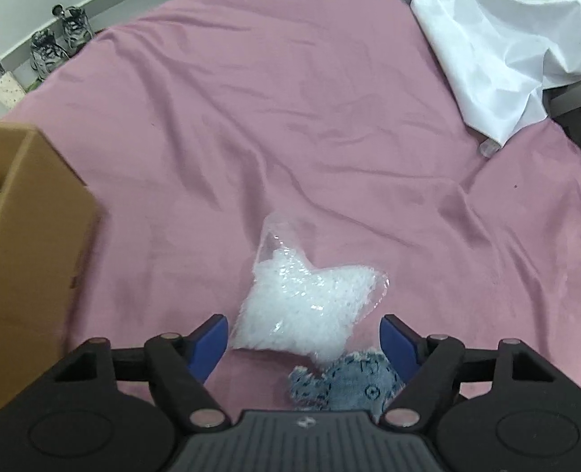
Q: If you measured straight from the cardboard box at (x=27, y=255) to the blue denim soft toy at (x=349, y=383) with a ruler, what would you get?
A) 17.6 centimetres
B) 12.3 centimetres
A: A) 17.6 centimetres
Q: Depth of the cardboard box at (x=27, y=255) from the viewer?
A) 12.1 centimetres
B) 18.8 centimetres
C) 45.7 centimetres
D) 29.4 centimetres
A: A) 12.1 centimetres
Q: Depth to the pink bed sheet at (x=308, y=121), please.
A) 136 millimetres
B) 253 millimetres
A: B) 253 millimetres
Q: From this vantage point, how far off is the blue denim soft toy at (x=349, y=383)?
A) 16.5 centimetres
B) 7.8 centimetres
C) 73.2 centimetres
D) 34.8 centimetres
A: A) 16.5 centimetres
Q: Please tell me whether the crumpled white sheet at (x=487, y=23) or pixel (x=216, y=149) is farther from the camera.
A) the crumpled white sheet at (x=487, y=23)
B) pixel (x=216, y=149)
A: A) the crumpled white sheet at (x=487, y=23)
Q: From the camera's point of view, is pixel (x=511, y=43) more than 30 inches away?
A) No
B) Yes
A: A) No
